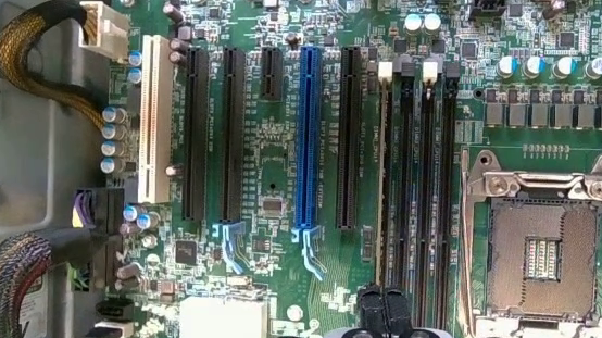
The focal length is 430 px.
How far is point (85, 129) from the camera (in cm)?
22.8
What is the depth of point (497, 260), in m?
0.21
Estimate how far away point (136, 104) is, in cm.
22.9
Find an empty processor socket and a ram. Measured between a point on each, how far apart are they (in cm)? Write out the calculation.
Empty processor socket: pixel (542, 253), depth ≈ 20.5 cm
Ram: pixel (381, 188), depth ≈ 21.3 cm
Gap across the image ≈ 8.3 cm
Depth gap = 21.3 − 20.5 = 0.8 cm
Total distance = √(gap across the image² + depth gap²) = √(8.3² + 0.8²) = 8.3 cm
